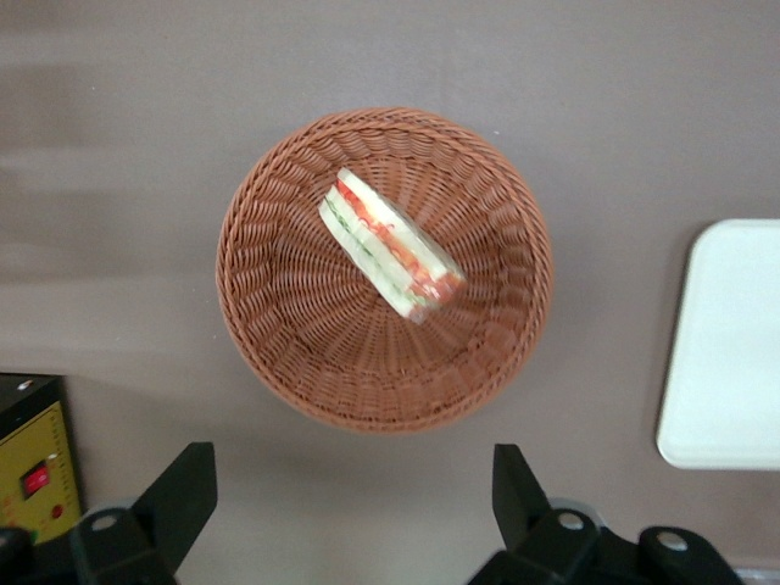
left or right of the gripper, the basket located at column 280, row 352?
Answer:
left
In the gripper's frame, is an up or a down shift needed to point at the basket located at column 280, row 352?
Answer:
down
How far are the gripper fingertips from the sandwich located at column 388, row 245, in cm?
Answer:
approximately 21.3 centimeters
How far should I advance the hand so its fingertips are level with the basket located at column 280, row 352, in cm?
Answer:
approximately 29.2 centimeters
